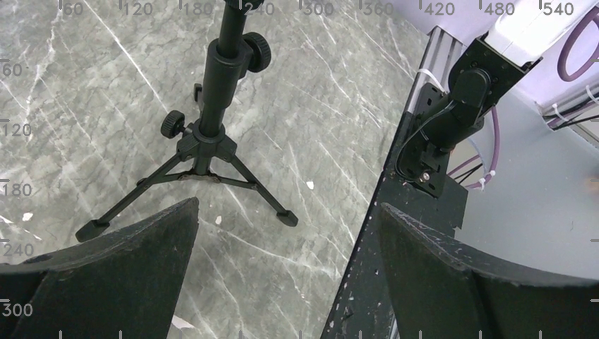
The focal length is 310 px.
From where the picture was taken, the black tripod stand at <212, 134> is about 8.4 inches away.
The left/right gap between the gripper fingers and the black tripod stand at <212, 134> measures 2.2 inches left.
